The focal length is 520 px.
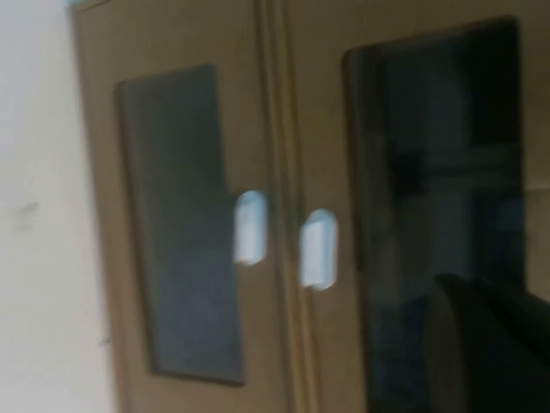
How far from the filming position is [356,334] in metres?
0.25

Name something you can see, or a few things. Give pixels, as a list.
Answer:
- dark window (176,224)

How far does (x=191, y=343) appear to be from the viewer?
1.020 feet

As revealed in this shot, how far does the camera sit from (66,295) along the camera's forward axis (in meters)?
0.33

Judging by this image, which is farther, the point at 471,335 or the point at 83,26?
the point at 83,26

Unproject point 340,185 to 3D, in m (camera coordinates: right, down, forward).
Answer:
(0.034, -0.013, 0.245)

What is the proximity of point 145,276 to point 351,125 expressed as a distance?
0.16 metres

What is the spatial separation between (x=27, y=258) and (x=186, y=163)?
0.359ft

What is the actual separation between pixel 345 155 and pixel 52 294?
0.650 feet

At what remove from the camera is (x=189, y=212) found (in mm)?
297

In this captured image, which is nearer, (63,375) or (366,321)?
(366,321)

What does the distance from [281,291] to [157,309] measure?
94mm

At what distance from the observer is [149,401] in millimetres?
335

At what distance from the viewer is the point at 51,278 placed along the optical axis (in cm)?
31.7

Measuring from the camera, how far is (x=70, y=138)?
332 millimetres

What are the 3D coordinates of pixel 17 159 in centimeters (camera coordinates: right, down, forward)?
(-14.4, -3.0, 30.1)

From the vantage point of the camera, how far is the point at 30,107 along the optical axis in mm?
309

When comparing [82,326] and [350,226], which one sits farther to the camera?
[82,326]
